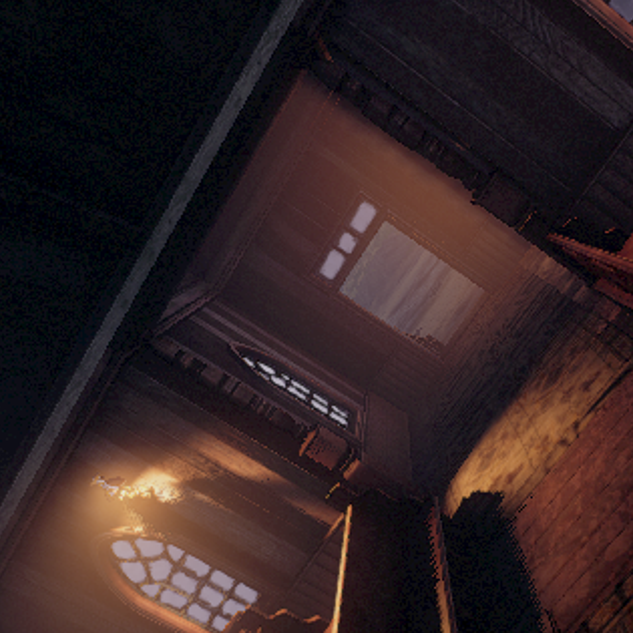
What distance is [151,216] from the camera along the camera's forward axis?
6.89m

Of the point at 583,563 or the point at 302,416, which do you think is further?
the point at 302,416

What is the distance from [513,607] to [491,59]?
4856mm

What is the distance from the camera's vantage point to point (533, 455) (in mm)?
5599

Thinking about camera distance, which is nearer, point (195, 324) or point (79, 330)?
point (79, 330)

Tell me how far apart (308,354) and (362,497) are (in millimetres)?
5049

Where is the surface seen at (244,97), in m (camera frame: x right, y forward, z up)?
(-0.62, 6.38, 2.00)

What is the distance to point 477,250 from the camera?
10365mm

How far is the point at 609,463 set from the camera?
4461mm

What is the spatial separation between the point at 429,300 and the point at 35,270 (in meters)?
16.9

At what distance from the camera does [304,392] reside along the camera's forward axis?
935 centimetres

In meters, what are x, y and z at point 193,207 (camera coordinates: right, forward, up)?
(-1.16, 6.68, 1.03)

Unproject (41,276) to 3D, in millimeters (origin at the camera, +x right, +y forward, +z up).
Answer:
(-2594, 6666, 341)

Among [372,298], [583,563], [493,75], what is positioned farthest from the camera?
[372,298]

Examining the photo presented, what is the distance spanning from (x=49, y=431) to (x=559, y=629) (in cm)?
570

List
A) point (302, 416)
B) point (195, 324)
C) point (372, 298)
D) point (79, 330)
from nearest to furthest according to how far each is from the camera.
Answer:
1. point (79, 330)
2. point (302, 416)
3. point (195, 324)
4. point (372, 298)

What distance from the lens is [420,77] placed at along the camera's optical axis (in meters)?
6.24

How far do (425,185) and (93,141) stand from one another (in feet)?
18.1

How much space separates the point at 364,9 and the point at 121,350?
414 cm

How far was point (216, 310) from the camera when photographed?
406 inches

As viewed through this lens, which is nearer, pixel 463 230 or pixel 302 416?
pixel 302 416

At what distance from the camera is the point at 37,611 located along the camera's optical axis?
7.96m

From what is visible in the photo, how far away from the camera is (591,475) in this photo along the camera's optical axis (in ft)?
15.0
